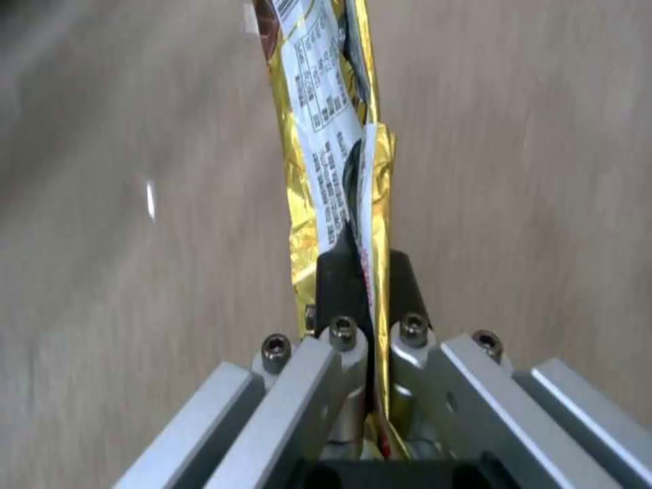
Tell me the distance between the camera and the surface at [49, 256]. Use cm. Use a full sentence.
The surface at [49, 256] appears at a camera distance of 33.8 centimeters.

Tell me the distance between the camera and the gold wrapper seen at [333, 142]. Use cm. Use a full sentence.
The gold wrapper seen at [333, 142] appears at a camera distance of 13.1 centimeters.

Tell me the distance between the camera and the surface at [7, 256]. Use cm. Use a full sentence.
The surface at [7, 256] appears at a camera distance of 35.7 centimeters.

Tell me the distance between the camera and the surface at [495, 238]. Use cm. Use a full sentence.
The surface at [495, 238] appears at a camera distance of 22.3 centimeters.

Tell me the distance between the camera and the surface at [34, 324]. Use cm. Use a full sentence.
The surface at [34, 324] appears at a camera distance of 30.1 centimeters.

